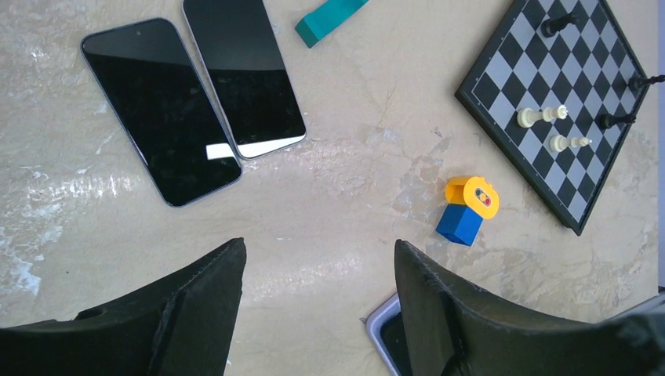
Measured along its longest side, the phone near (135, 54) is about 14.7 cm.
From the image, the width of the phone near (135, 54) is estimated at 6.9 cm.
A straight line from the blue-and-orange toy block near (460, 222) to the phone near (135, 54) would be 35.9 cm long.
